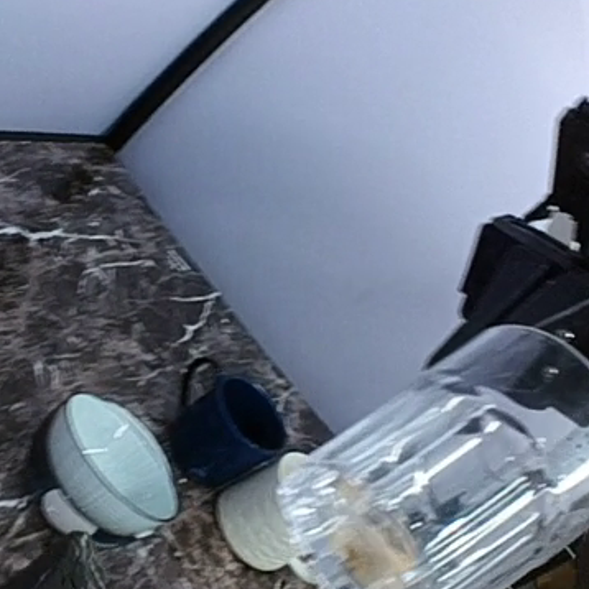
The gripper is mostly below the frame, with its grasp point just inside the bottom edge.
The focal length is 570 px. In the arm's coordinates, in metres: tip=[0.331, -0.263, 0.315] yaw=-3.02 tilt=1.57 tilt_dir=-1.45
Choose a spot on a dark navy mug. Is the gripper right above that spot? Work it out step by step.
Dark navy mug: pixel (227, 433)
Going straight down, the gripper lands: below the picture
Gap right in the picture ≈ 0.119 m
Gap up in the picture ≈ 0.319 m
Picture right, in the arm's axes = (cos(yaw), sin(yaw)) = (cos(-3.02), sin(-3.02)) = (-0.993, -0.121)
Picture up, in the arm's axes = (-sin(yaw), cos(yaw)) = (0.121, -0.993)
Move = gap right · picture right + gap up · picture up = 0.119 · (-0.993, -0.121) + 0.319 · (0.121, -0.993) = (-0.080, -0.331) m
Target = tip + move = (0.331, -0.263) + (-0.080, -0.331) = (0.251, -0.594) m
Distance to move = √((-0.080)² + (-0.331)²) = 0.341 m
Lined up (within 0.02 m)? 0.341 ≥ 0.02, so no
